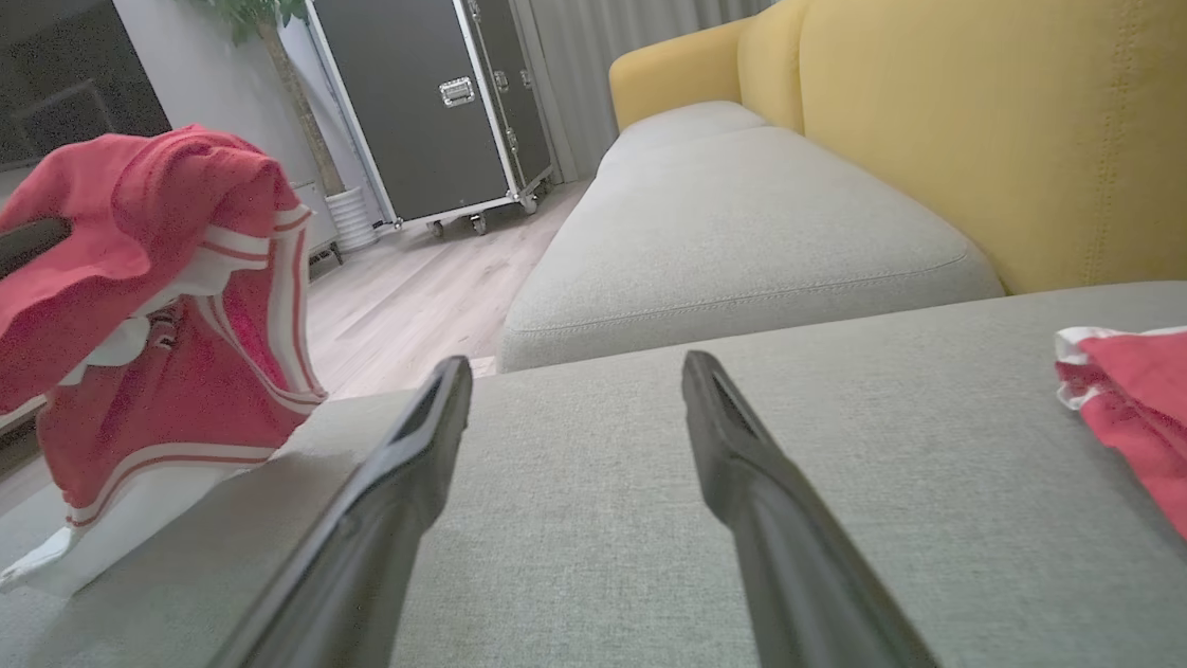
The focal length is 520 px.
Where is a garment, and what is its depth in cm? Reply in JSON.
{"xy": [167, 328], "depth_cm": 27.8}
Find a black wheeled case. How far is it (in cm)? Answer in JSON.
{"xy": [421, 86], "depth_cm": 247.5}
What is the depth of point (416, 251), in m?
2.821
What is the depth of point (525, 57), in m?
3.224
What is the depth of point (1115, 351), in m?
0.205
